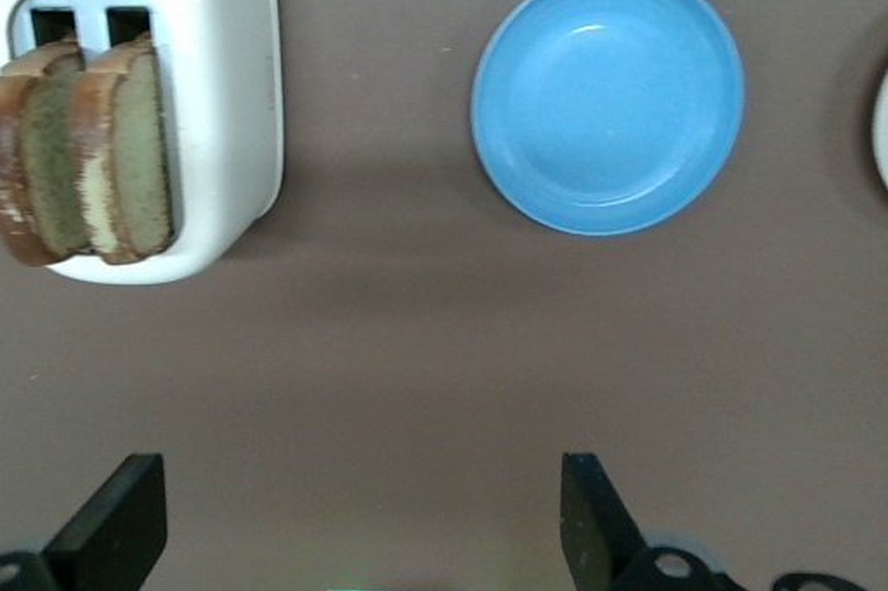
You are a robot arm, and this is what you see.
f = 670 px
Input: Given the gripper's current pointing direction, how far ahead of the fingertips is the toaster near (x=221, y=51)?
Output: 0.228m
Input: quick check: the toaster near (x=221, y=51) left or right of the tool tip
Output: left
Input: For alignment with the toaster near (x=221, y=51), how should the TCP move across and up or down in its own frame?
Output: 0.096m to the left; 0.135m up
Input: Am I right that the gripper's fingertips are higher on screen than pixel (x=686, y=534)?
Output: yes
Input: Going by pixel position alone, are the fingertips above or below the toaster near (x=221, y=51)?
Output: below
